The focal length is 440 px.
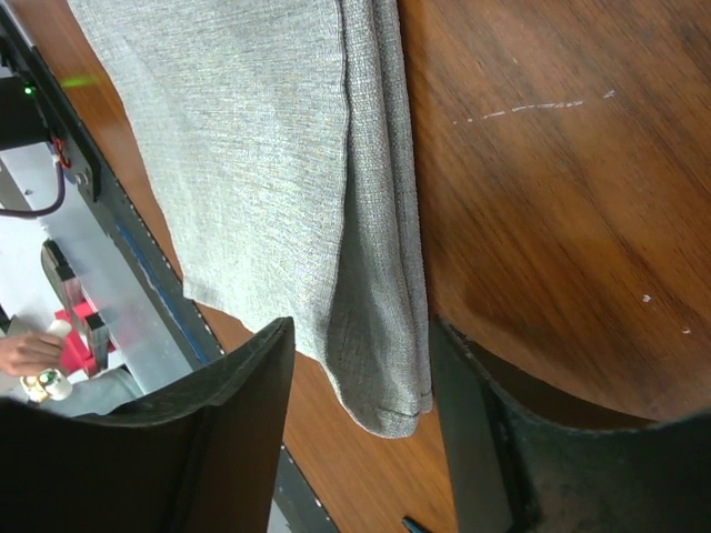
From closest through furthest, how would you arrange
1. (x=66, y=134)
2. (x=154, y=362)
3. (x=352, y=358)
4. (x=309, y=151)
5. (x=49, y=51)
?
(x=309, y=151), (x=352, y=358), (x=49, y=51), (x=66, y=134), (x=154, y=362)

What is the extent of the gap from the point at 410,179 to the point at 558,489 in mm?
108

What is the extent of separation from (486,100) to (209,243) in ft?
0.707

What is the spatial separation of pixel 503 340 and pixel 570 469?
0.104 metres

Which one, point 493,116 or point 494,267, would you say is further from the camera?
point 494,267

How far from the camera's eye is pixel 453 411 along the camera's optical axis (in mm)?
104

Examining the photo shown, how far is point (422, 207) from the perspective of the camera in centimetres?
15.3

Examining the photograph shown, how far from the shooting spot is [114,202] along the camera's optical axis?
0.428 m

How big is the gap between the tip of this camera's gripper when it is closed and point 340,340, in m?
0.032

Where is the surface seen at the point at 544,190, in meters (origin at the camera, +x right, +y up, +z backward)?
(0.050, 0.023, -0.120)

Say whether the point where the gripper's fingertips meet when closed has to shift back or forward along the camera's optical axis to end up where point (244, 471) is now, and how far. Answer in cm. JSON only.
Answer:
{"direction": "back", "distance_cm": 6.4}

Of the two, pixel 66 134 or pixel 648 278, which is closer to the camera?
pixel 648 278

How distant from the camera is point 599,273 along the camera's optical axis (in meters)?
0.119

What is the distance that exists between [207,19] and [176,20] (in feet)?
0.090

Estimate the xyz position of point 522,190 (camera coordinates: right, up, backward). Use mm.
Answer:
(45, 24, -124)

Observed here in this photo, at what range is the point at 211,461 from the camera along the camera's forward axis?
68 mm

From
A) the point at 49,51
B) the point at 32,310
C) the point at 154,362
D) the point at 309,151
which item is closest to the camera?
the point at 309,151

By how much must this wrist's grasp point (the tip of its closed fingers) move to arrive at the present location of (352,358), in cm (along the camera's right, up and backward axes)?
(-0.3, -1.7, -3.0)

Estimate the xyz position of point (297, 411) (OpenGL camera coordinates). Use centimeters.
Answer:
(-5.0, -10.3, -32.6)

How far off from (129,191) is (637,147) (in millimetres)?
400

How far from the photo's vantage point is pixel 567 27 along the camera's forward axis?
100mm

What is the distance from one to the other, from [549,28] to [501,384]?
83mm

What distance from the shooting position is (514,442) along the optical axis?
2.44 inches

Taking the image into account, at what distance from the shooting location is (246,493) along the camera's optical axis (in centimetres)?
8.6

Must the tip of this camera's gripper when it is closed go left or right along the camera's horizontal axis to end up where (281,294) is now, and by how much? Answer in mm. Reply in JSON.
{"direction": "left", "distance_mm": 40}

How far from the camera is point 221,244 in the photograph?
0.271m
